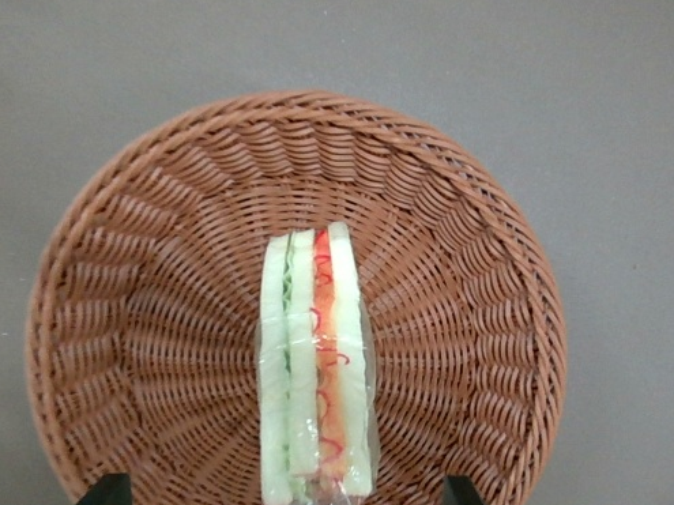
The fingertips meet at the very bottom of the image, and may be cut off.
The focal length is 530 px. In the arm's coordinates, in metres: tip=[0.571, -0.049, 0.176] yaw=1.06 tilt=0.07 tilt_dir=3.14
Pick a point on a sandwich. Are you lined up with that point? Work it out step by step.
Sandwich: at (313, 376)
Going straight down, the gripper lands at: (305, 424)
Offset right in the picture ≈ 0.004 m
Offset up in the picture ≈ 0.018 m
Picture right, in the arm's axes = (cos(yaw), sin(yaw)) = (cos(1.06), sin(1.06)) = (0.489, 0.872)
Picture up, in the arm's axes = (-sin(yaw), cos(yaw)) = (-0.872, 0.489)
Move = offset right × picture right + offset up × picture up = 0.004 × (0.489, 0.872) + 0.018 × (-0.872, 0.489) = (-0.014, 0.012) m
Goal = tip + move = (0.571, -0.049) + (-0.014, 0.012) = (0.557, -0.037) m
Length of the move = √((-0.014)² + 0.012²) = 0.018 m
Lined up (within 0.02 m)? 0.018 < 0.02, so yes
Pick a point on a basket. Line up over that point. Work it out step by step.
Basket: at (151, 252)
Going straight down, the gripper lands at: (305, 424)
Offset right in the picture ≈ -0.100 m
Offset up in the picture ≈ 0.074 m
Picture right, in the arm's axes = (cos(yaw), sin(yaw)) = (cos(1.06), sin(1.06)) = (0.489, 0.872)
Picture up, in the arm's axes = (-sin(yaw), cos(yaw)) = (-0.872, 0.489)
Move = offset right × picture right + offset up × picture up = -0.100 × (0.489, 0.872) + 0.074 × (-0.872, 0.489) = (-0.113, -0.051) m
Goal = tip + move = (0.571, -0.049) + (-0.113, -0.051) = (0.458, -0.100) m
Length of the move = √((-0.113)² + (-0.051)²) = 0.124 m
Already lined up (within 0.02 m)? 0.124 ≥ 0.02, so no
